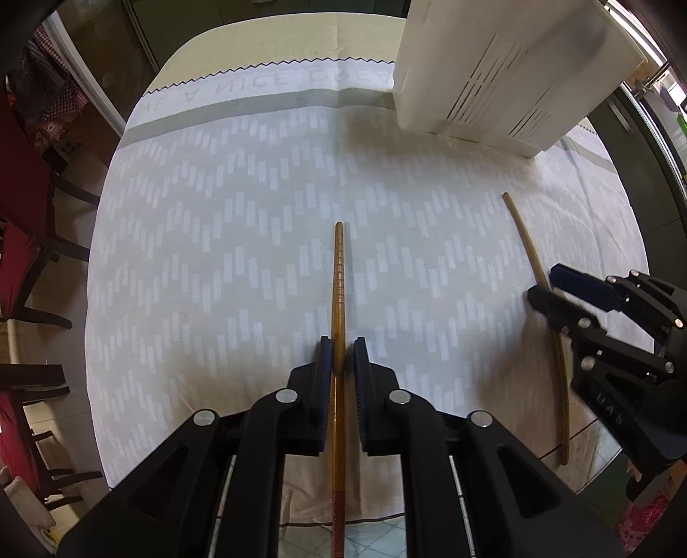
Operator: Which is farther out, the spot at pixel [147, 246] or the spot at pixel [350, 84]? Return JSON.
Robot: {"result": "spot at pixel [350, 84]"}
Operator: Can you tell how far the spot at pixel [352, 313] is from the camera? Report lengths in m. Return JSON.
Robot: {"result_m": 0.134}
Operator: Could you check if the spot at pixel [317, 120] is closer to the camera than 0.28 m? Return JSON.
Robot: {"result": true}
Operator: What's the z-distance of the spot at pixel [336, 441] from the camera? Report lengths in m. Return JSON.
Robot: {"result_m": 0.118}
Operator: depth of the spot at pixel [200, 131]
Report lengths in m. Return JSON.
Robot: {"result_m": 0.151}
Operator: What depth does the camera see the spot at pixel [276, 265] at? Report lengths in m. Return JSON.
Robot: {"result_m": 0.136}
